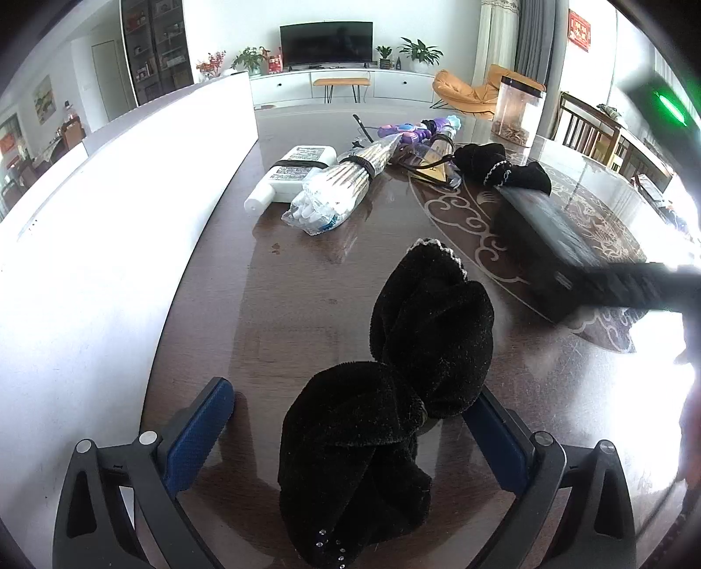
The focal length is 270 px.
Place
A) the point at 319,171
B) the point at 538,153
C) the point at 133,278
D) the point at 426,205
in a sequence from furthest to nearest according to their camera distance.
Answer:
the point at 538,153
the point at 426,205
the point at 319,171
the point at 133,278

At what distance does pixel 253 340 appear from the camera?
129 mm

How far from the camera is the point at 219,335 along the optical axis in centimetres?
13.1

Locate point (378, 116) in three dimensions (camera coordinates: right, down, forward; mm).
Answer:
(55, -300, 355)

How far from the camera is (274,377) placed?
11.8cm

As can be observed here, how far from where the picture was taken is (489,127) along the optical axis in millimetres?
380

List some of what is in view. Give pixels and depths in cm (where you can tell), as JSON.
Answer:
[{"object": "white panel", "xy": [110, 219]}, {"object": "black velvet cloth", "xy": [394, 412], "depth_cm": 6.8}, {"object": "white bottle", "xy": [294, 173], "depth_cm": 17.4}, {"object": "dark wooden table", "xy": [281, 315], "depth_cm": 13.8}, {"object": "clear canister", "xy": [519, 112]}, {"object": "purple toy", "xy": [408, 131], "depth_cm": 23.4}]

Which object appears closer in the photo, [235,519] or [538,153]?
[235,519]

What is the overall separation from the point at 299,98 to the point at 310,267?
2866mm

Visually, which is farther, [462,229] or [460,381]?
[462,229]

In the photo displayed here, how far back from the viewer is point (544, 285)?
0.118m

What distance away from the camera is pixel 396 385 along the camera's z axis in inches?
2.88

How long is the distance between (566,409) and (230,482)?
0.170m

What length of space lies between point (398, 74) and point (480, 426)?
9.753 feet

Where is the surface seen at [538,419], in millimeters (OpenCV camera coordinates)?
(97, 58, 101)

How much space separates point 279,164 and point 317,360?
154mm

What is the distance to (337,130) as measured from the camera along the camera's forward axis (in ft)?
1.002

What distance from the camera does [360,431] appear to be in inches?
2.59
